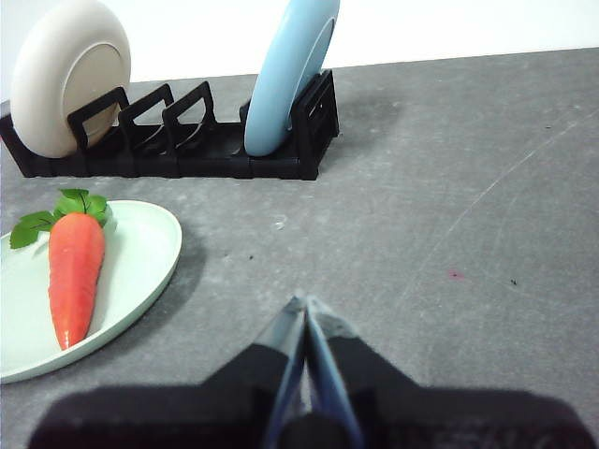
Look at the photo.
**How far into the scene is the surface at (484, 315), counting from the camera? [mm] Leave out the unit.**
264

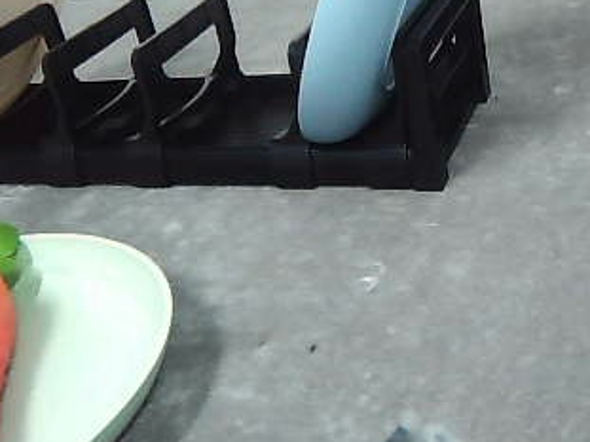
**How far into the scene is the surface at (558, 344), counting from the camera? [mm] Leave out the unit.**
311

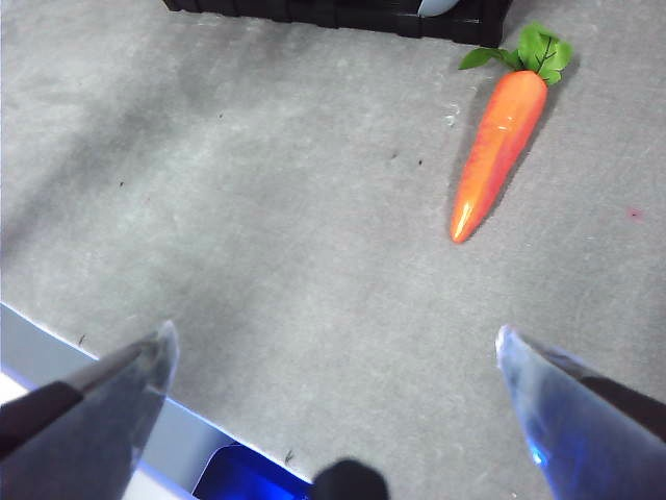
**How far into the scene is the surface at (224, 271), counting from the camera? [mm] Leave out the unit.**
398

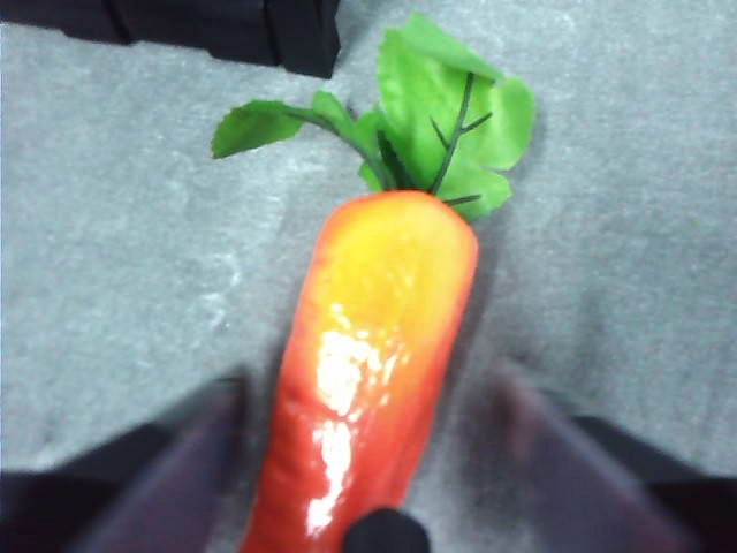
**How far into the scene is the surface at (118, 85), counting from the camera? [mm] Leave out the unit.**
178

